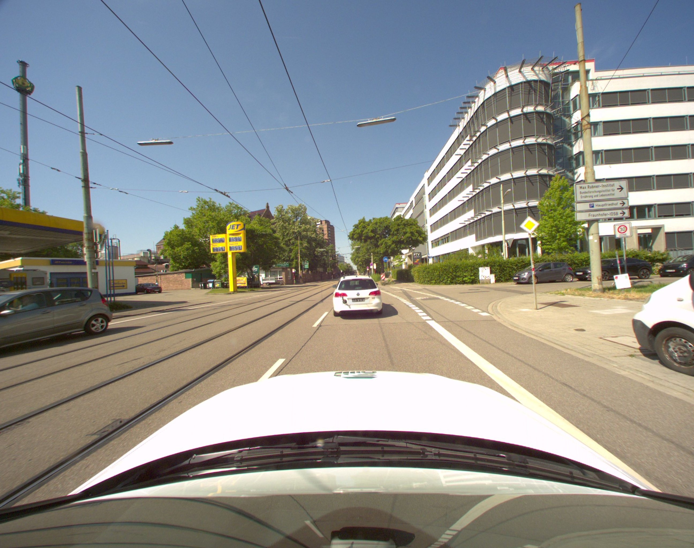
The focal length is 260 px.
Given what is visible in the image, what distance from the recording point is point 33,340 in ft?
22.6

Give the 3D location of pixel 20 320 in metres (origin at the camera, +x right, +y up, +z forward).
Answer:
(-8.52, -1.23, 6.67)

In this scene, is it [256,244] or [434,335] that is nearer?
[434,335]

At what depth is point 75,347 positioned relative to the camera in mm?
6839

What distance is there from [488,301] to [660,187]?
34.4 meters

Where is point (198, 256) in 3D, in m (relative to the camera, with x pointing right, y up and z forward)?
(-28.41, 2.98, 48.00)

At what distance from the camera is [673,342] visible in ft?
11.9

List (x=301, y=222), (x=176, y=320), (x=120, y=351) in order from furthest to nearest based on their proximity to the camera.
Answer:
1. (x=301, y=222)
2. (x=176, y=320)
3. (x=120, y=351)

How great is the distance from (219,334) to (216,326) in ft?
5.21

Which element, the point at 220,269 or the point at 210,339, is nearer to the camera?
the point at 210,339

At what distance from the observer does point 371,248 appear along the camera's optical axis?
107ft

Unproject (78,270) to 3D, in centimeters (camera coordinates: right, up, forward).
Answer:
(-3095, 25, 2943)

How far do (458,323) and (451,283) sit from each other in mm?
16626

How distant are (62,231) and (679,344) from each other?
974 inches

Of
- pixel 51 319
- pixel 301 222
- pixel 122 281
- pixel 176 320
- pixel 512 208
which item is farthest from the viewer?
pixel 301 222

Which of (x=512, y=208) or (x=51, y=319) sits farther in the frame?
(x=512, y=208)

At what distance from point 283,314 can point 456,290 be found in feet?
38.2

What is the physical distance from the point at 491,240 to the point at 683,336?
2784 centimetres

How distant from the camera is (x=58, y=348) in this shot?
268 inches

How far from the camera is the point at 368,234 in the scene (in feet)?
107

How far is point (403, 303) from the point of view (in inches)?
473

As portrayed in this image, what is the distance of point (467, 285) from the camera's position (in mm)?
21384

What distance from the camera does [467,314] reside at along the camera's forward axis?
341 inches
